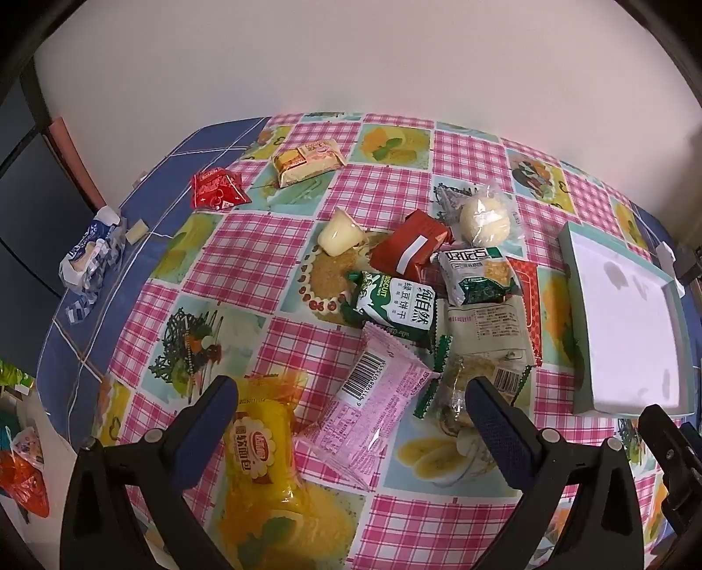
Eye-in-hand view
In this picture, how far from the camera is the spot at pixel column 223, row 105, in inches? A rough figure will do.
18
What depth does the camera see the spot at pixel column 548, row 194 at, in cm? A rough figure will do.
31
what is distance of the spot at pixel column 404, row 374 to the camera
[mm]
173
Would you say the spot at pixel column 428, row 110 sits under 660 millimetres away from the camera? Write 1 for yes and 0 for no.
1
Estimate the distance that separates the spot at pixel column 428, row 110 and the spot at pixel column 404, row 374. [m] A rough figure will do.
0.46
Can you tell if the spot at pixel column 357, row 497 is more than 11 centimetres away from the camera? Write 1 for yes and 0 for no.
1
